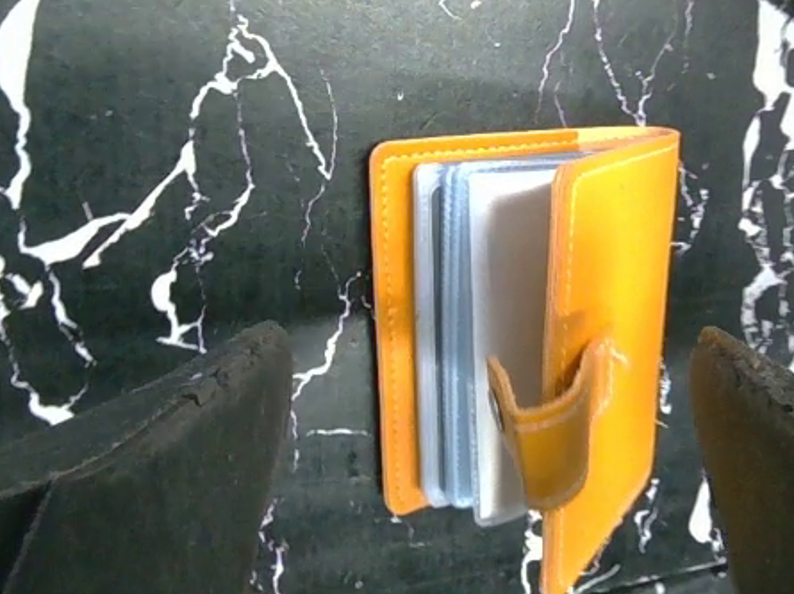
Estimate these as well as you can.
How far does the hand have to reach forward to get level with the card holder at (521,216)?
40 mm
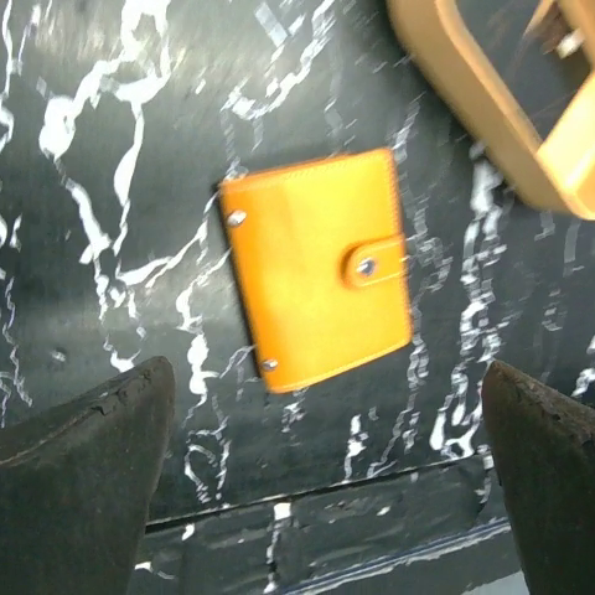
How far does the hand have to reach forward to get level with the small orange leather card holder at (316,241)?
98 mm
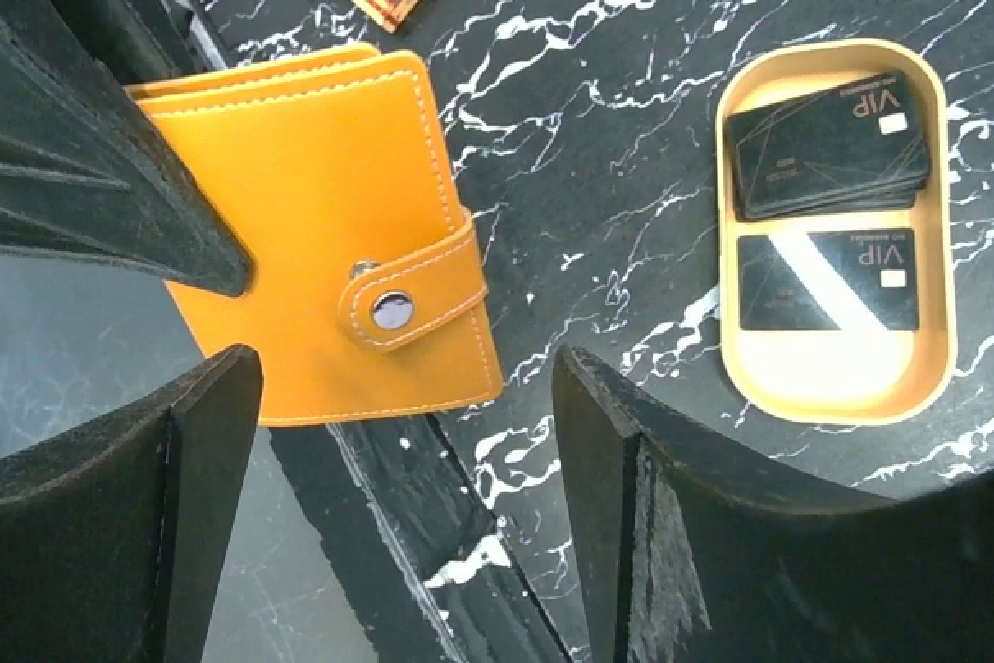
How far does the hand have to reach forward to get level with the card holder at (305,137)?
36 mm
